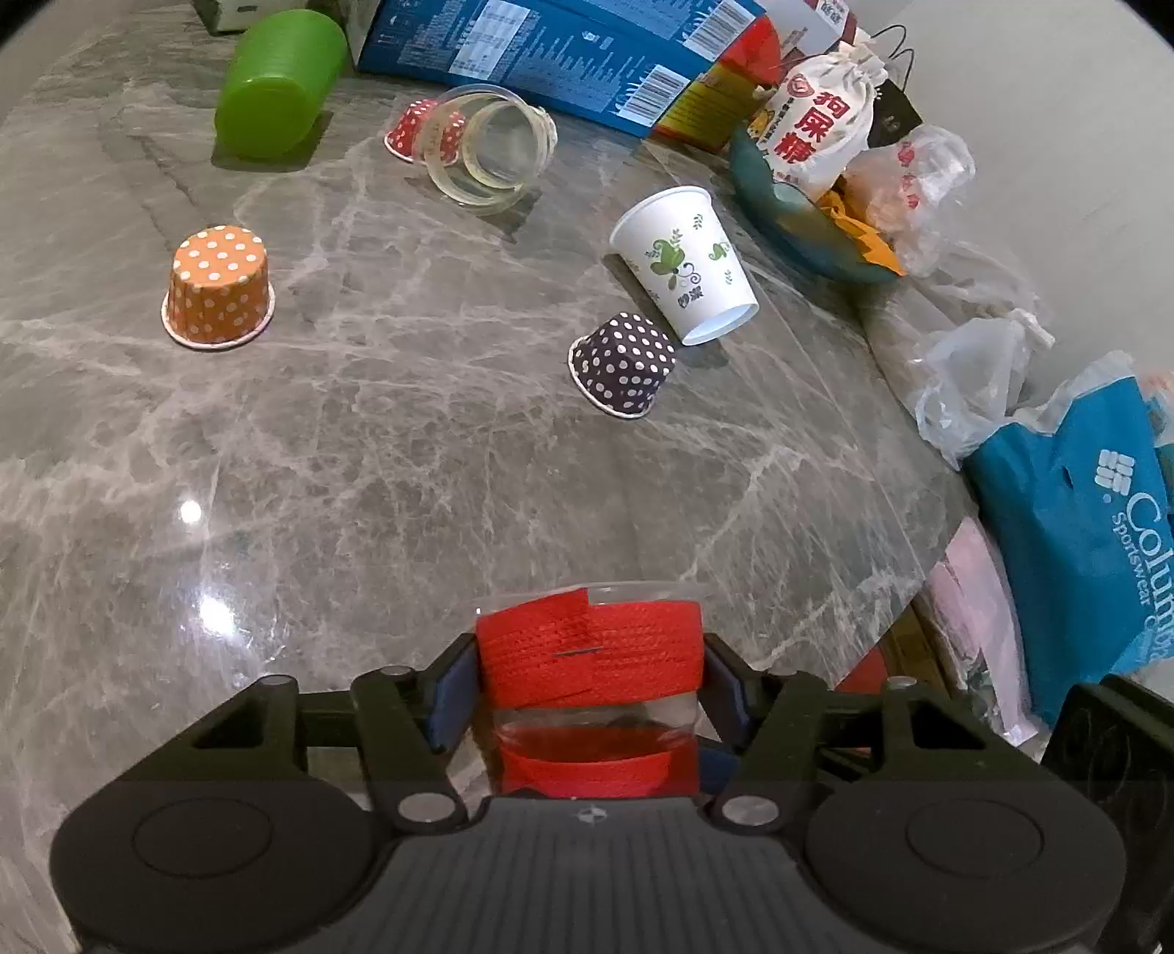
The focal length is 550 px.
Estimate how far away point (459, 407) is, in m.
0.208
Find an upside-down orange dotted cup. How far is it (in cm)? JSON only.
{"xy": [217, 287], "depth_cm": 14.2}
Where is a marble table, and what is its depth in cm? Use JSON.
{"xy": [366, 478], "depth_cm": 17.6}
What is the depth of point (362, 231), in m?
0.219
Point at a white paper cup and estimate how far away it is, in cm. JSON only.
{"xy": [686, 265], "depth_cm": 27.0}
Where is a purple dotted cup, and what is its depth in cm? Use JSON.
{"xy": [624, 362], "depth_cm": 23.3}
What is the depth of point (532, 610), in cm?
12.3
